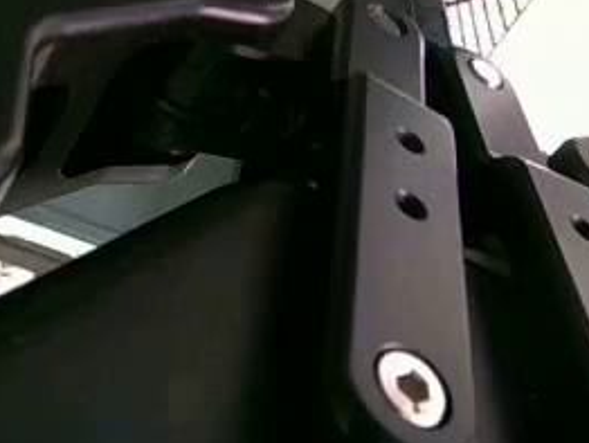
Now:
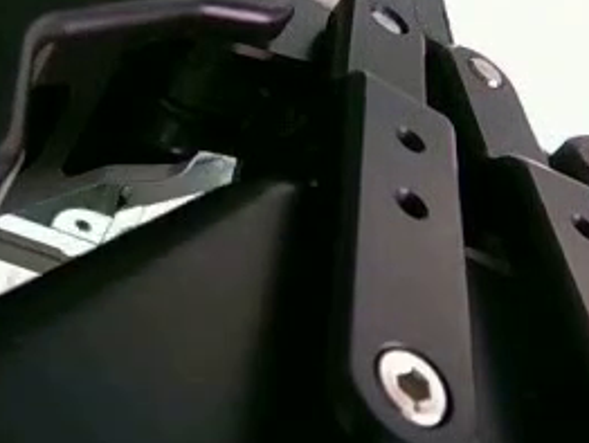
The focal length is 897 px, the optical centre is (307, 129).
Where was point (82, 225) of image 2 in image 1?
hidden
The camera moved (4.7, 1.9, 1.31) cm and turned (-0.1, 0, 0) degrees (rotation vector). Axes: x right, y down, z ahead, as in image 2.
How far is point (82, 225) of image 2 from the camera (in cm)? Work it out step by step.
Match in image 1: hidden, so can't triangulate
Depth ≈ 26.3 cm
